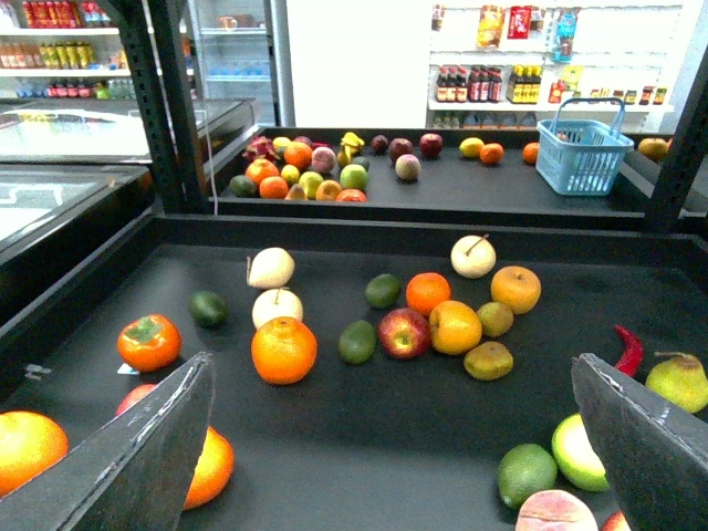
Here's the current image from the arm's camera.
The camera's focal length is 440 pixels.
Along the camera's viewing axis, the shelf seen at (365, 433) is 23.6 in out.
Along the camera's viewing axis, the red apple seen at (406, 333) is 27.7 in out.
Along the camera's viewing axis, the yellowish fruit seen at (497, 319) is 29.5 in out.
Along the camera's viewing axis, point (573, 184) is 57.6 in out.
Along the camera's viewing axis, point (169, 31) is 36.2 in out.
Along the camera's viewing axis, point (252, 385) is 26.7 in out.
